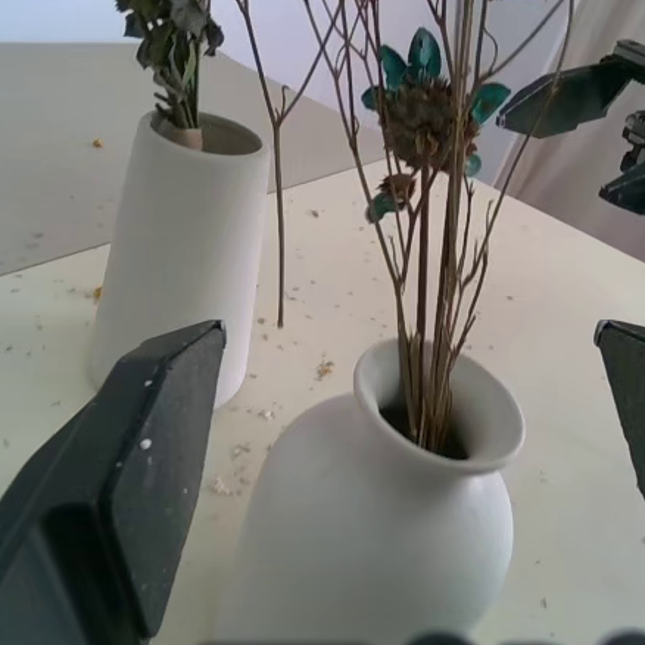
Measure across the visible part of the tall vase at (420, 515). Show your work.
Real span ≈ 7.5 cm
Endpoints: (258, 481), (513, 535)
Span in the image = √((513 - 258)² + (535 - 481)²) = 261 px
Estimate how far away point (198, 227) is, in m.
0.243
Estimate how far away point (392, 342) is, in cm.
16.7
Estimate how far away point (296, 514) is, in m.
0.156
